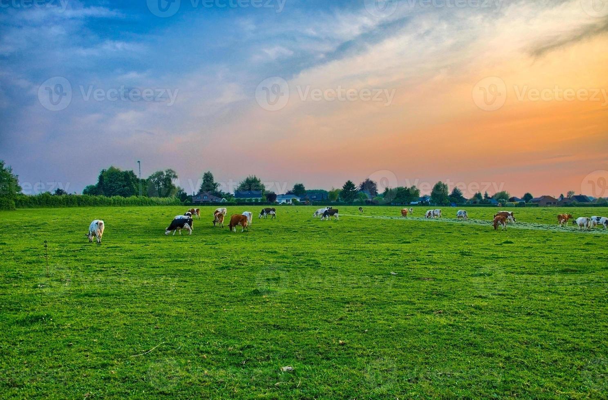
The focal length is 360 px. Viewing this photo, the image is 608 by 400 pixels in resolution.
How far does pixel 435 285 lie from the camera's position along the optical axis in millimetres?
10961

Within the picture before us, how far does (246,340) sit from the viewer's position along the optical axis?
7055 millimetres

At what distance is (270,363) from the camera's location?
6160 mm

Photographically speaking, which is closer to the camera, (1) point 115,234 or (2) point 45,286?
(2) point 45,286

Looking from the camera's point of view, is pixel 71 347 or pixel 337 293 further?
pixel 337 293

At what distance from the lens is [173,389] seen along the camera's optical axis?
542 cm

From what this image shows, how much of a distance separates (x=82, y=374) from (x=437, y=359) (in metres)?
5.94

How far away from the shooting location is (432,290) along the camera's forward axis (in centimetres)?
1049

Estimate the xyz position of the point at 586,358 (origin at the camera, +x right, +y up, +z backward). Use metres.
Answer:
(4.87, -2.74, -6.18)

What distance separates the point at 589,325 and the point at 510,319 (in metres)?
1.49

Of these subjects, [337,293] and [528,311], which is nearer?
[528,311]

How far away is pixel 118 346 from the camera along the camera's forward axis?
6.81m

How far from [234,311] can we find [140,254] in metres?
9.91

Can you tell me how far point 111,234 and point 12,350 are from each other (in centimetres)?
1997

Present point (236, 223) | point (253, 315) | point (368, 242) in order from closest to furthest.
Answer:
point (253, 315) < point (368, 242) < point (236, 223)

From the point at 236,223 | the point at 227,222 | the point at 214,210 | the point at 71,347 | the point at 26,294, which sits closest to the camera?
the point at 71,347

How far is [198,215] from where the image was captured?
39938 millimetres

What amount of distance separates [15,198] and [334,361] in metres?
70.0

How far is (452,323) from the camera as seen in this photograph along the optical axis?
7.81 meters

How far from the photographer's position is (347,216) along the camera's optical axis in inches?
1823

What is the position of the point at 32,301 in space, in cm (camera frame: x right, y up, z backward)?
(-720, -269, -948)

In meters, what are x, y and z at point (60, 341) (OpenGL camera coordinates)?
(-4.77, -2.76, -7.01)

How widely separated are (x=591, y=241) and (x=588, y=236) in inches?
168
